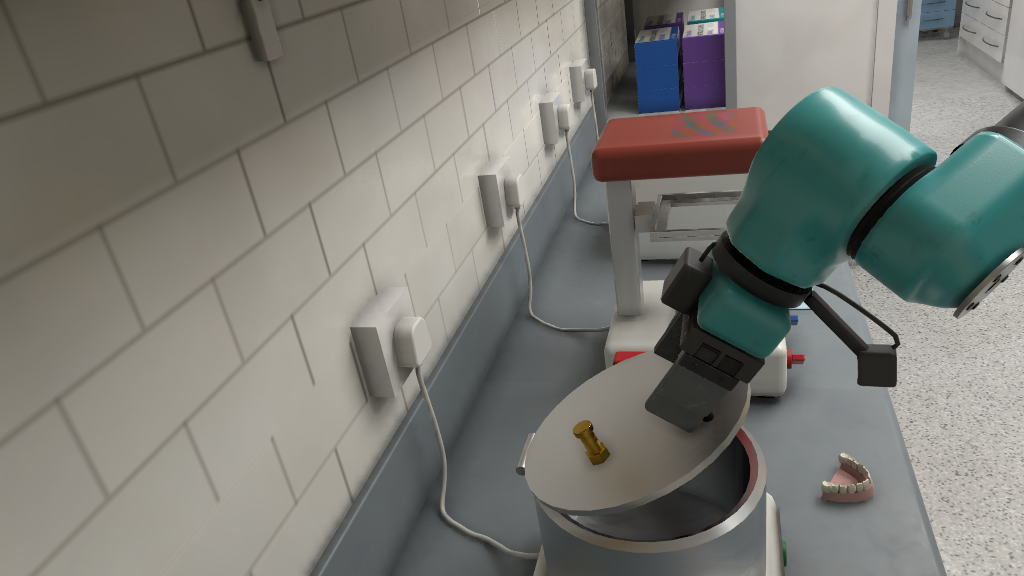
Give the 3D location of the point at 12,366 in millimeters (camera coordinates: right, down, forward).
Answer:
(-269, 42, 396)

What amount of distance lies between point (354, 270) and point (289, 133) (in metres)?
0.163

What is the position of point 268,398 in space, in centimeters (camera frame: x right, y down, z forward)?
(-20.3, 9.2, 61.2)

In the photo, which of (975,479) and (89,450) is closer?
(89,450)

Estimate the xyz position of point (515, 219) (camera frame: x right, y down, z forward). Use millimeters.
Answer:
(6, -123, 1317)

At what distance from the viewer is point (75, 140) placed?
436mm

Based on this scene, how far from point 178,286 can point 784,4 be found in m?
2.645

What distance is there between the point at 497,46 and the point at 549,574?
88.8 cm

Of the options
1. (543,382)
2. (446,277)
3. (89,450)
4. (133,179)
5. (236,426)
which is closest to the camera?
(89,450)

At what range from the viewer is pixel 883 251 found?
16.25 inches

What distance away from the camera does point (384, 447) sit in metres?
0.812

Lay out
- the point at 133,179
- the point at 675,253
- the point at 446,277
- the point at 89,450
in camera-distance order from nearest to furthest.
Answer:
the point at 89,450 < the point at 133,179 < the point at 446,277 < the point at 675,253

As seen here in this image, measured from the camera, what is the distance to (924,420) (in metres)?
2.141

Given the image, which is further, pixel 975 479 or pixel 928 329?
pixel 928 329

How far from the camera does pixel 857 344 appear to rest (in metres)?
0.488

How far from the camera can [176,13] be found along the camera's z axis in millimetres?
518

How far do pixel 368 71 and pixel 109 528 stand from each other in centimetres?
51.7

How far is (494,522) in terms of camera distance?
836 millimetres

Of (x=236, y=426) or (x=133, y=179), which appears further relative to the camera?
(x=236, y=426)

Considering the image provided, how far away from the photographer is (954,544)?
1.748 meters

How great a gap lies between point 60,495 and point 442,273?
60.0 centimetres

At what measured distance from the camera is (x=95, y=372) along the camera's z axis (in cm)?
44.7

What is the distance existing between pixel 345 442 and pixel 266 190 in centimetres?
26.5
